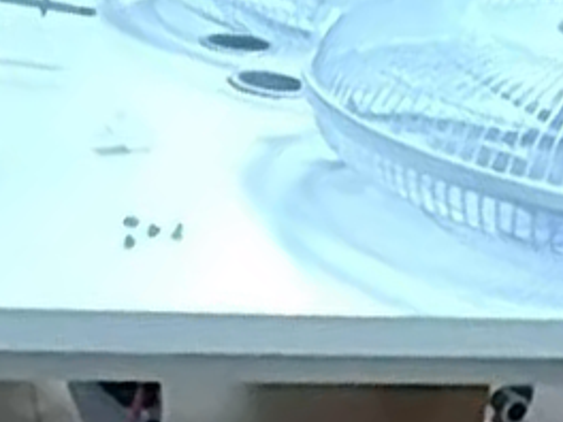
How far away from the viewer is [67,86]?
1.125 m

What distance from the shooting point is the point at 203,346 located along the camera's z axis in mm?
838

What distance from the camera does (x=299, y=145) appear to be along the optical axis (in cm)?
110.1

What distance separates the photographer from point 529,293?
2.897 feet

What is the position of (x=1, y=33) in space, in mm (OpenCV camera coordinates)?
(-228, -145, 1214)

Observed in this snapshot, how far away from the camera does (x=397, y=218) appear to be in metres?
0.941

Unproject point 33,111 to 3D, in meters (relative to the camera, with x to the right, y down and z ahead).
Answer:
(-0.177, -0.071, 1.065)

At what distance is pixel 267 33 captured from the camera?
137.8 centimetres

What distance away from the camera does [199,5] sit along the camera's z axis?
1399 millimetres

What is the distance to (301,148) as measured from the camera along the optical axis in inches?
43.19

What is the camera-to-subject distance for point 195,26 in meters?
1.419

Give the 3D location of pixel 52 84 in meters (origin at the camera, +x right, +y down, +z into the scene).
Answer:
(-0.174, -0.096, 1.130)

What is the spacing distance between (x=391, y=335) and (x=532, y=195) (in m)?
0.120
